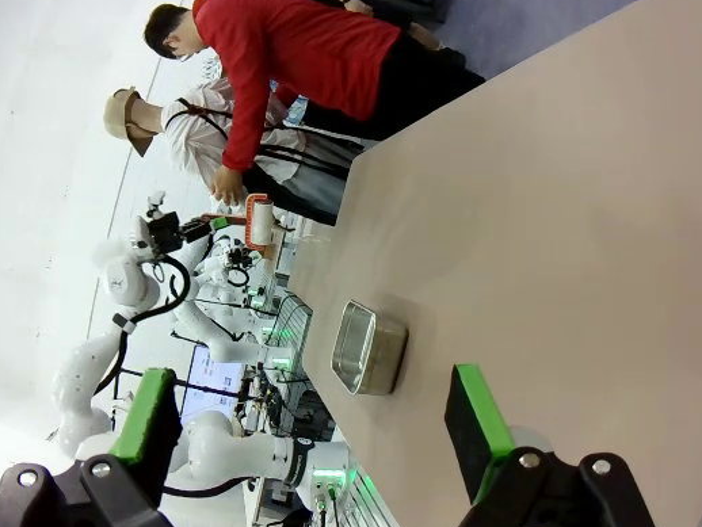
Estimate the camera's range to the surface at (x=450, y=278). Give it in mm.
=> 625 millimetres
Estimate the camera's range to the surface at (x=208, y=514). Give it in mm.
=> 3082 millimetres
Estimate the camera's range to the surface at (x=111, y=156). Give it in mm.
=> 4104 millimetres
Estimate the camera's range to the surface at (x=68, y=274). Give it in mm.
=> 4020 millimetres
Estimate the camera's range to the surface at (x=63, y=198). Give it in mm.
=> 3962 millimetres
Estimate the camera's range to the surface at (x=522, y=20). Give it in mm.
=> 2262 millimetres
